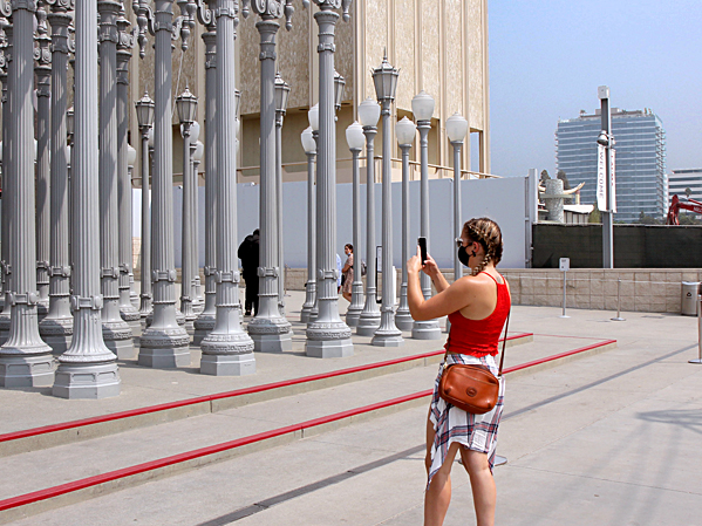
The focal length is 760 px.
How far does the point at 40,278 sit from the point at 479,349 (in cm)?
1101

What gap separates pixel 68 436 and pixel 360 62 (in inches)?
1144

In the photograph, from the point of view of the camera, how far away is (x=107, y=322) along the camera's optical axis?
11273 millimetres

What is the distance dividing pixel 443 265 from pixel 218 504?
24.4m

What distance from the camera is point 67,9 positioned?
10987mm

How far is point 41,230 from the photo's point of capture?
11.9 metres

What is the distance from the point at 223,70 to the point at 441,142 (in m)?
30.0

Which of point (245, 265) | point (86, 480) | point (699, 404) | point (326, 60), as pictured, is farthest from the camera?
point (245, 265)

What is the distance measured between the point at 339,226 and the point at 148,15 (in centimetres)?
1964

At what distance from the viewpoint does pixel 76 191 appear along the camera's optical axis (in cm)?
830

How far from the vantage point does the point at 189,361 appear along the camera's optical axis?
10.4 meters

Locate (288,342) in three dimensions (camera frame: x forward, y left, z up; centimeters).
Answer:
(1218, 99, -127)

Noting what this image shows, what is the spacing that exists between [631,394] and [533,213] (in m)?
18.7

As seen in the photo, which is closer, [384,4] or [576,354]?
[576,354]

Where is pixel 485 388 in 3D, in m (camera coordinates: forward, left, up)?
(3.97, -0.70, -0.65)

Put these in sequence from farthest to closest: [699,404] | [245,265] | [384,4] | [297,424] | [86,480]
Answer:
[384,4]
[245,265]
[699,404]
[297,424]
[86,480]

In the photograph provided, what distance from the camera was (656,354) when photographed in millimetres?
13701

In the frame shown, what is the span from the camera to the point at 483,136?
137 ft

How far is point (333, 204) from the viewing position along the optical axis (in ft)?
39.0

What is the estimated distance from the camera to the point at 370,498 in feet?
17.7

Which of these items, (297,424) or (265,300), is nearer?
(297,424)

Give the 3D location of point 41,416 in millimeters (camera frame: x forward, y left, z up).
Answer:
(7031, 2835, -1407)

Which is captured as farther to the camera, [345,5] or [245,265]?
[245,265]
